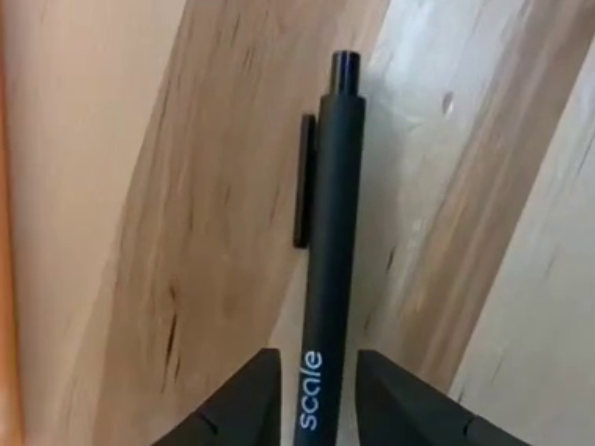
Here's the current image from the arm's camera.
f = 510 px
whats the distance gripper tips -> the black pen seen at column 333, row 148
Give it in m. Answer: From the fingertips, the distance to the black pen seen at column 333, row 148 comes to 0.048 meters.
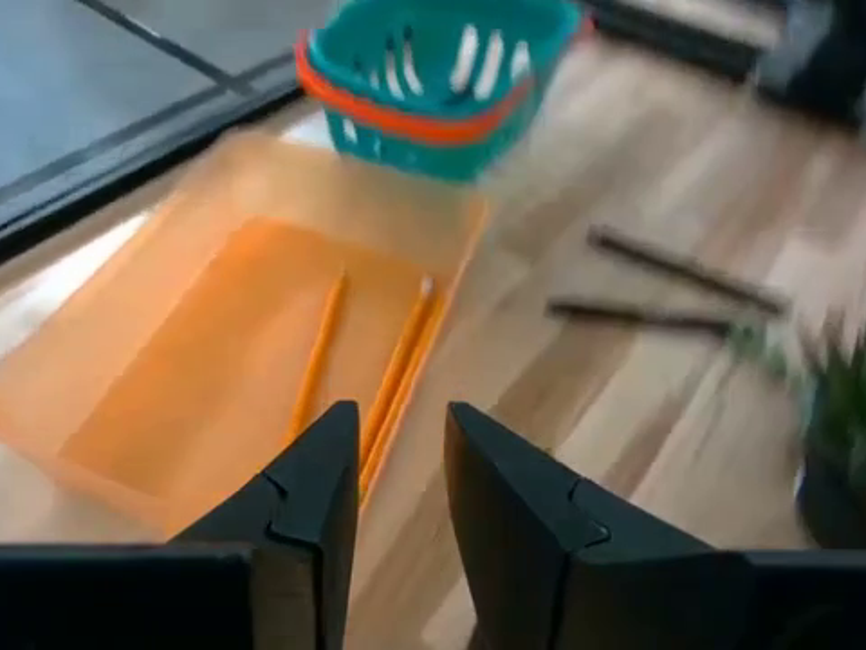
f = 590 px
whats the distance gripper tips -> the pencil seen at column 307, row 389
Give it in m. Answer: From the fingertips, the distance to the pencil seen at column 307, row 389 comes to 0.242 meters.
